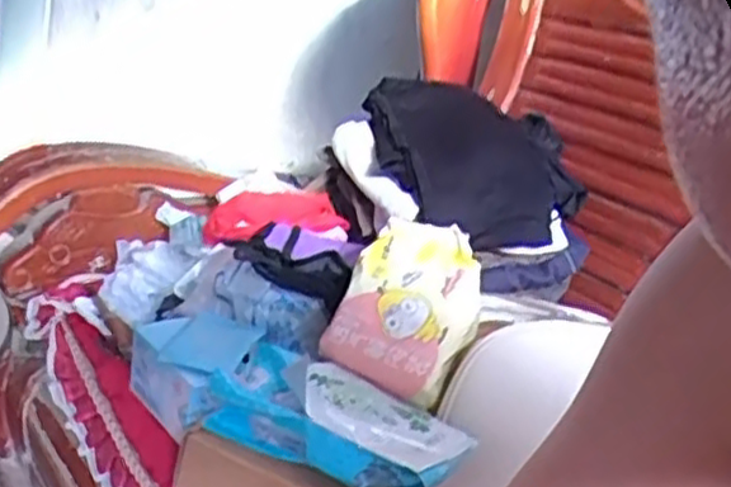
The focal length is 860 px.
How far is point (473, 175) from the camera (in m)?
0.963
